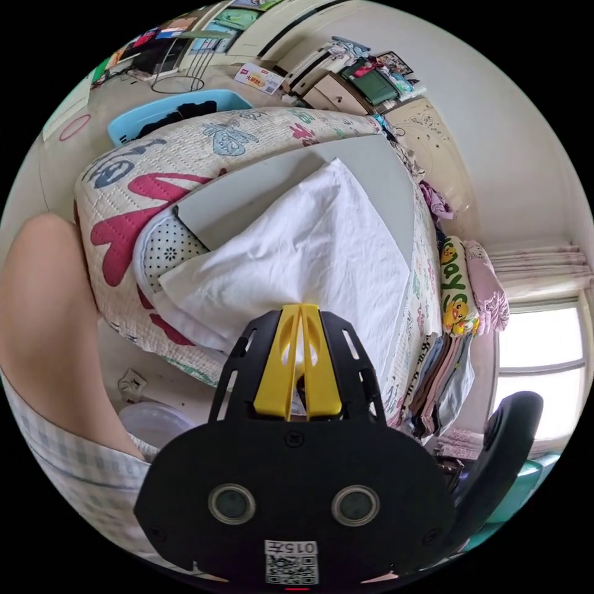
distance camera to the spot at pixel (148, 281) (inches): 4
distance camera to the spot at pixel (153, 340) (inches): 6
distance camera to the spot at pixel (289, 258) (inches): 7
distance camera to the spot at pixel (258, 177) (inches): 6
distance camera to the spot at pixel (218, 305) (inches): 5
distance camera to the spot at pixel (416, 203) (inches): 35
